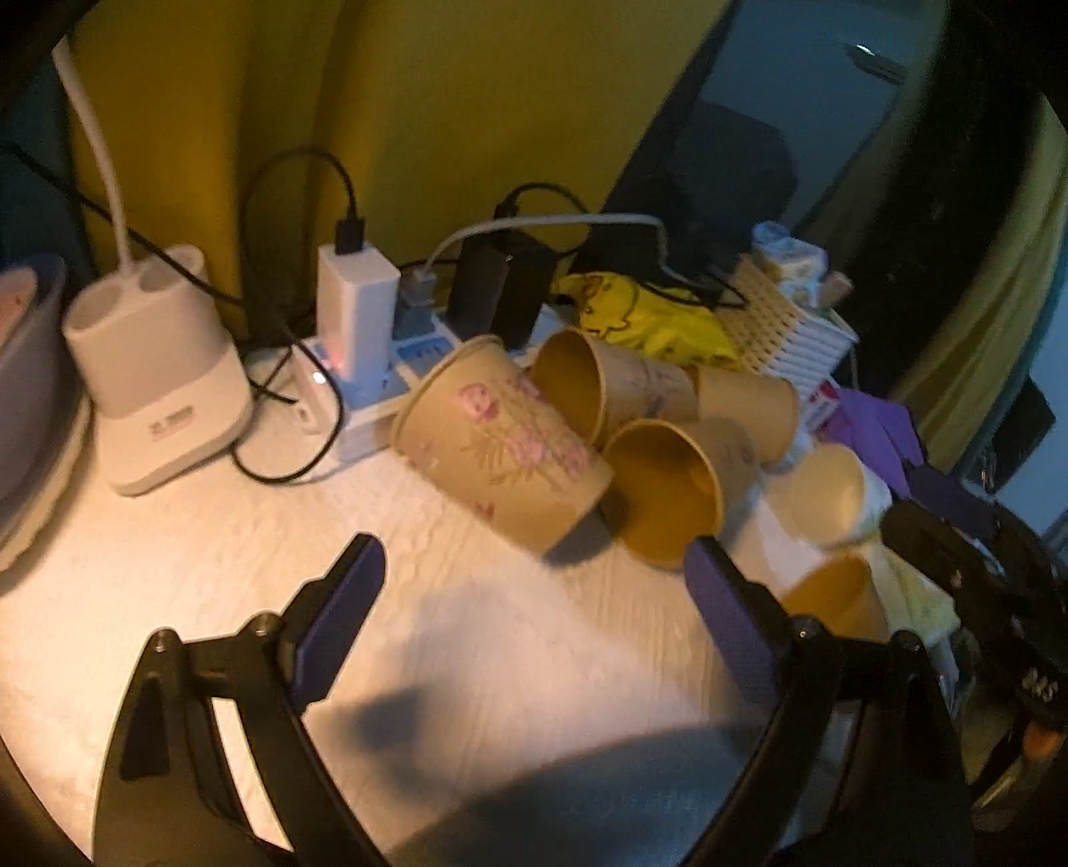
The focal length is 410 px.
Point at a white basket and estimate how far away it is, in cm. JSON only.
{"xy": [780, 338], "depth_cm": 26.4}
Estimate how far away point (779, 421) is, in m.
0.246
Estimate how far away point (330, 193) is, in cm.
16.7
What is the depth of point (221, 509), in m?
0.147
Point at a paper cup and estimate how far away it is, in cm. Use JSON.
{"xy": [476, 429], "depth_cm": 15.8}
